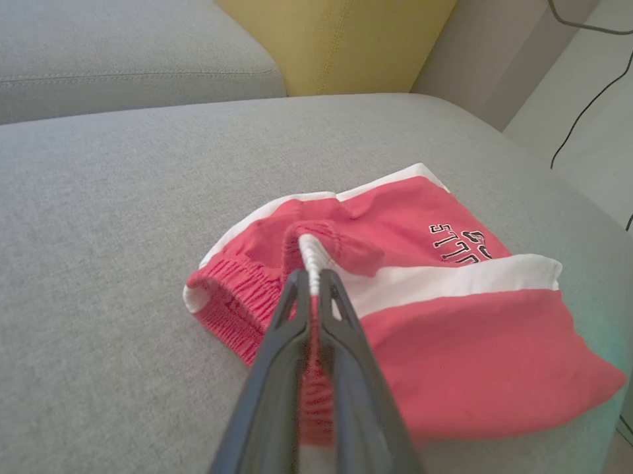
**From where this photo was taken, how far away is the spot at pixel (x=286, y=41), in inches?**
24.4 in

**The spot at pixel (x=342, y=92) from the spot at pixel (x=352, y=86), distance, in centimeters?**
2.5 cm

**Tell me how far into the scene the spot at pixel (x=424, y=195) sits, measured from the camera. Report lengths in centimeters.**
28.0 cm

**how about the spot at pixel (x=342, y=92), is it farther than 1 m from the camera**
no

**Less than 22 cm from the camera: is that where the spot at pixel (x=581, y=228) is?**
no

